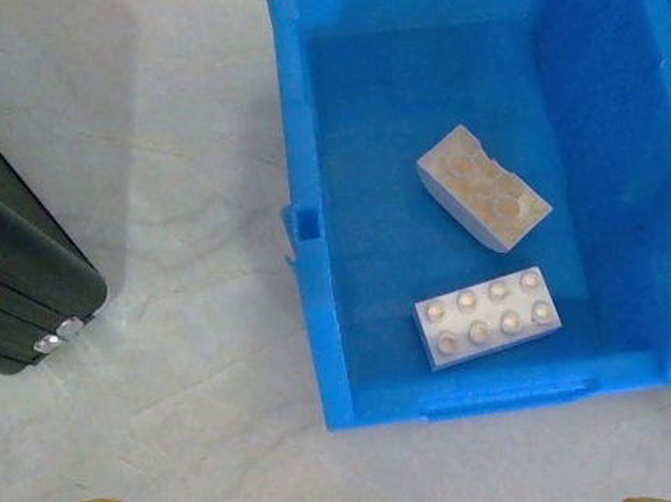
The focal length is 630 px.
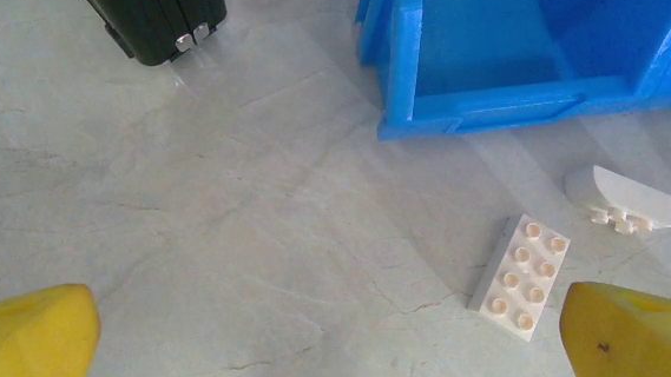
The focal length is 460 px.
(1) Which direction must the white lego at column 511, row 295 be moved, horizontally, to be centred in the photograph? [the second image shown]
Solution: left
